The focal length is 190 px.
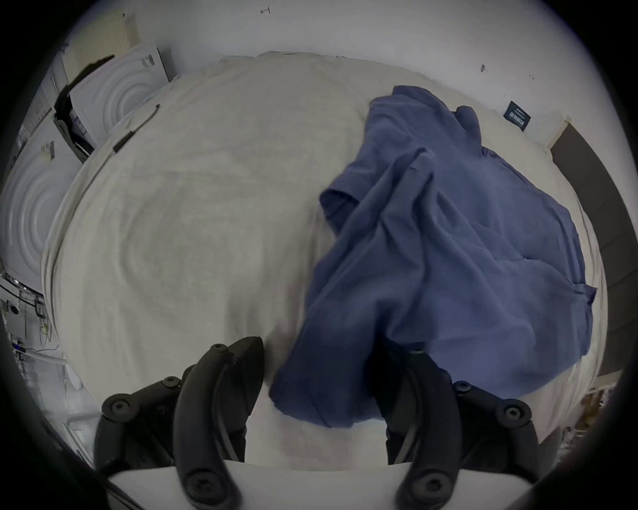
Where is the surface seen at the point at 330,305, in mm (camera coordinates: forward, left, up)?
(129, -8, -35)

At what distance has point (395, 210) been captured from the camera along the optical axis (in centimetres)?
14.3

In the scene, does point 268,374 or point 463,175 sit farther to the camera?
point 463,175

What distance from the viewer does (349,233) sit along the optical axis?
15.1 cm

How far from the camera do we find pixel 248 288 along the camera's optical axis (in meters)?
0.116

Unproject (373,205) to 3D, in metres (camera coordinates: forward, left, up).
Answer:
(0.154, -0.046, 0.044)

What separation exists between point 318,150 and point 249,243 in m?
0.110

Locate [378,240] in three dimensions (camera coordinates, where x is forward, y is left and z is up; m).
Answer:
(0.139, -0.045, 0.012)

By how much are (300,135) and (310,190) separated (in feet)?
0.262

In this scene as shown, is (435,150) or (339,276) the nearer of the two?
(339,276)

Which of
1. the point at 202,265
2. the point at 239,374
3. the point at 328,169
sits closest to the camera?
the point at 239,374

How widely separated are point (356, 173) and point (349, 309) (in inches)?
3.87

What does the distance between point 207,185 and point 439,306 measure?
0.742 feet

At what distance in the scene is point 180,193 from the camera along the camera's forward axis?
14.5cm

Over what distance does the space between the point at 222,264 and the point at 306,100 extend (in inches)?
9.84

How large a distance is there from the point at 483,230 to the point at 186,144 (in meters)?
0.347

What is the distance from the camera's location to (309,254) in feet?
0.410

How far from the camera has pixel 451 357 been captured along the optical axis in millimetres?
127

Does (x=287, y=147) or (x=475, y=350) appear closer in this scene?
(x=475, y=350)

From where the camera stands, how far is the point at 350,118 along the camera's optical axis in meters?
0.189

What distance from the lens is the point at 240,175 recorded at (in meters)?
0.151

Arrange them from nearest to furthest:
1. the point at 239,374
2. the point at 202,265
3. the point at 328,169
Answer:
1. the point at 239,374
2. the point at 202,265
3. the point at 328,169

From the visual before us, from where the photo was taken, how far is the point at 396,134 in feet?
0.512
